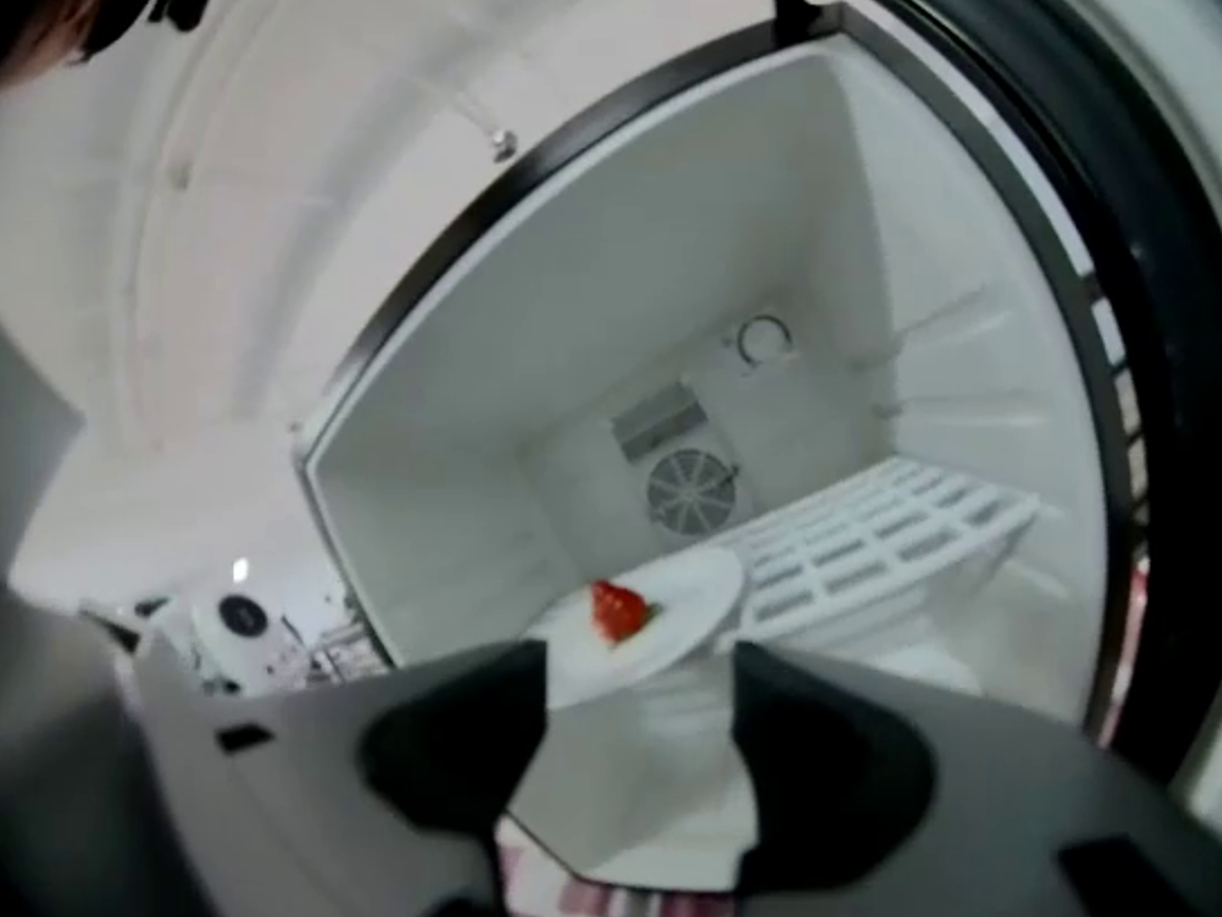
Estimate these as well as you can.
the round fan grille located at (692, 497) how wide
~8.2 centimetres.
